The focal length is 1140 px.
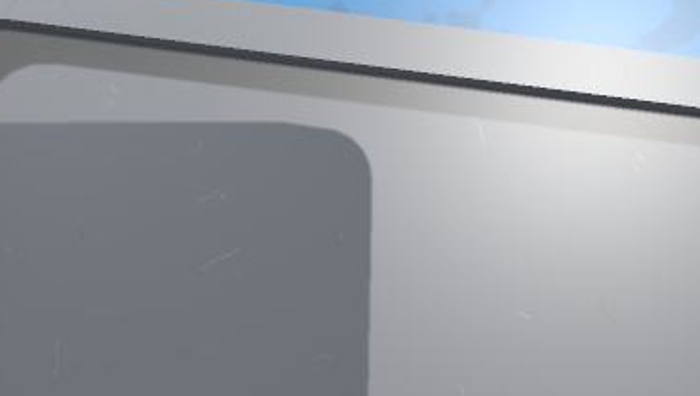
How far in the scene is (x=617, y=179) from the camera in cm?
16.4

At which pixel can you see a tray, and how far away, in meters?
[320, 366], 0.167 meters

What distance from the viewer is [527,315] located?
0.166 metres

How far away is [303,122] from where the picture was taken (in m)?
0.167

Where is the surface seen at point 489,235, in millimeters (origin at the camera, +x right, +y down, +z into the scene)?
(20, 5, 166)

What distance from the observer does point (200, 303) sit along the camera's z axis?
0.168 metres

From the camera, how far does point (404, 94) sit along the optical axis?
166 mm

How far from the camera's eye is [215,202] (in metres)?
0.168

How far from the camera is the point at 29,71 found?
168 mm

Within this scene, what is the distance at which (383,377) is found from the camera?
167 mm
